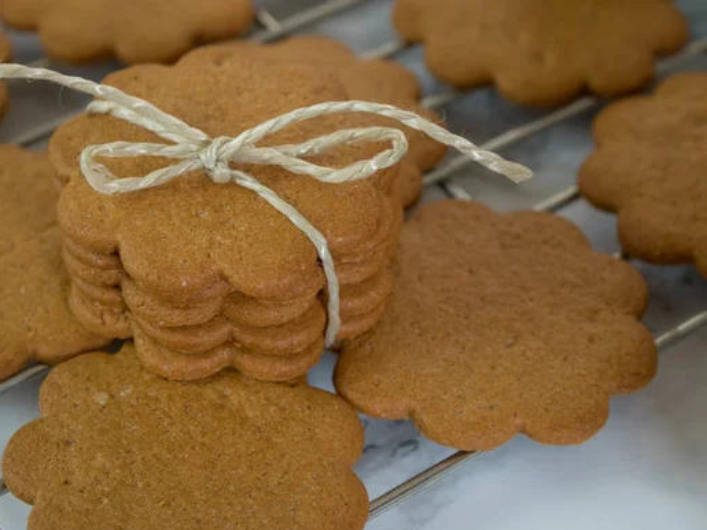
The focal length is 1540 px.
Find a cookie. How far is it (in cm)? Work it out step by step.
Pixel: (223, 223)
Endpoints: (66, 264), (398, 170)
Apparent size = √((398 - 66)² + (264 - 170)²) = 345 px
Real size ≈ 7.2 cm
Distance from the camera = focal length · real size / apparent size = 1540 · 7.2 / 345 = 32.1 cm
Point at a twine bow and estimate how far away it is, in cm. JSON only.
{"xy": [239, 151], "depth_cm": 31.9}
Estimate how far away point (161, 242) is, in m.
0.32
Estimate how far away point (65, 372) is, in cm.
33.6
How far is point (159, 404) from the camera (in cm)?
32.9
